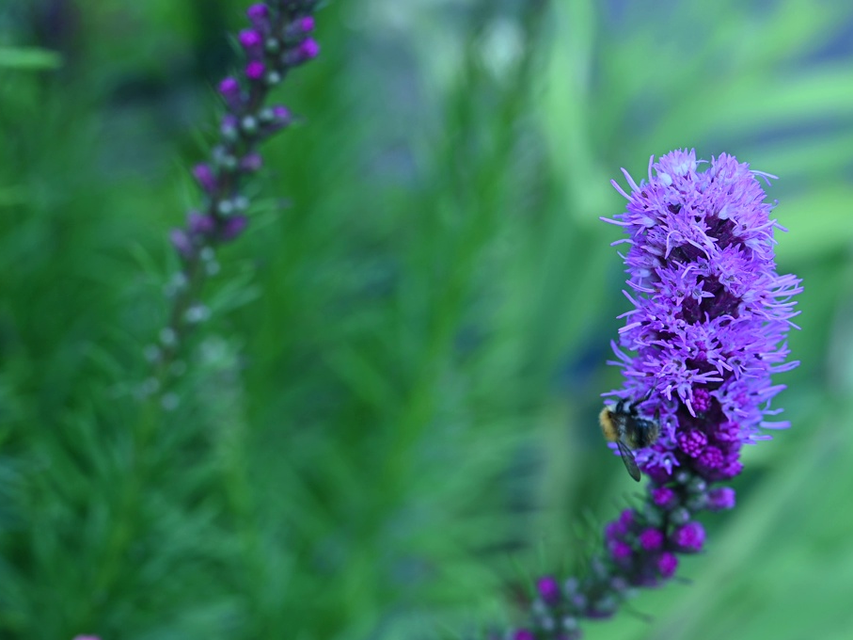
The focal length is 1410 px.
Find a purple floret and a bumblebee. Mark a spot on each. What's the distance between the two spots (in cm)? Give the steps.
Purple floret: pixel (703, 312), depth ≈ 27.4 cm
Bumblebee: pixel (629, 429), depth ≈ 28.9 cm
Offset in the image plane ≈ 2.7 cm
Depth offset = 28.9 − 27.4 = 1.5 cm
Straight-line distance = √(offset in the image plane² + depth offset²) = √(2.7² + 1.5²) = 3.1 cm
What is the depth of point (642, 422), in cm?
28.7
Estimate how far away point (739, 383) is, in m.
0.275
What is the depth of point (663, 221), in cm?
27.1
